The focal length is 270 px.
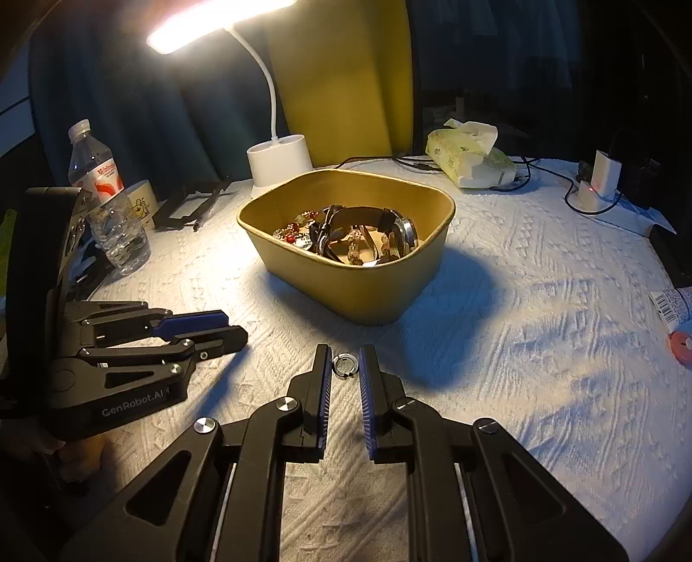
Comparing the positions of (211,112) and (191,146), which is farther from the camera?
(191,146)

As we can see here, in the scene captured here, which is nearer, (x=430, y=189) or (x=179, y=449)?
(x=179, y=449)

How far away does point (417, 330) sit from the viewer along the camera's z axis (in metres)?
0.165

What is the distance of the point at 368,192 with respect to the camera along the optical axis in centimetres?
23.8

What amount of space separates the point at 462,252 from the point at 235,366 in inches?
7.90

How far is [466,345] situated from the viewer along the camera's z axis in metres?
0.149

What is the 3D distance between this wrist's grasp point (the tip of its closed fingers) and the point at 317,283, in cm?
5.8

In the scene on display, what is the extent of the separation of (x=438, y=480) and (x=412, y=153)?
19.03 inches

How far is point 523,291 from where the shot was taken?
16.9 cm

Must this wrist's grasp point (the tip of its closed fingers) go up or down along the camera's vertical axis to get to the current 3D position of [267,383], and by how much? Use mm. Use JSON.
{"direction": "down", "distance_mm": 24}

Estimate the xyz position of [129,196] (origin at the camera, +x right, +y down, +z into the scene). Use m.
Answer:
(-0.359, -0.150, 0.317)

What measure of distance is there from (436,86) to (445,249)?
33.3cm

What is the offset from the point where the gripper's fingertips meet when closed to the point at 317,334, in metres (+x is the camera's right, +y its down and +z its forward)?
(-0.020, -0.004, 0.046)

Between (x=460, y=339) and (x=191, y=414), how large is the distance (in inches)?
7.08

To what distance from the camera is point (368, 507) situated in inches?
3.61

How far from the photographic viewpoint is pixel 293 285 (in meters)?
0.207

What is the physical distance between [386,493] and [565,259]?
0.240m

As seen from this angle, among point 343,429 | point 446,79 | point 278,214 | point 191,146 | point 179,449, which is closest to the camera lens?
point 179,449

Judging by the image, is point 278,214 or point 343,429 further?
point 278,214

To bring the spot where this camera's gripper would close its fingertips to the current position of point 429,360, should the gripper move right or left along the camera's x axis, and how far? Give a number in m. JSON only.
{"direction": "right", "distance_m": 0.048}

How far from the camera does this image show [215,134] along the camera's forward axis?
1.254 feet

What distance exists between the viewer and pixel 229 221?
1.071ft

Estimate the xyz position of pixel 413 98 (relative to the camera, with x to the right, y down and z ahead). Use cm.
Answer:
(11.0, -30.3, 34.1)

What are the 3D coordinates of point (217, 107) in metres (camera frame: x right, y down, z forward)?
(-0.218, -0.306, 0.342)

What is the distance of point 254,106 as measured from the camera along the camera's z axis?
0.360 meters

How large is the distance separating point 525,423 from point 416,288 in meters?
0.110

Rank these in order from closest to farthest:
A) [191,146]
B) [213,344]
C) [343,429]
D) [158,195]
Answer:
[343,429], [213,344], [191,146], [158,195]
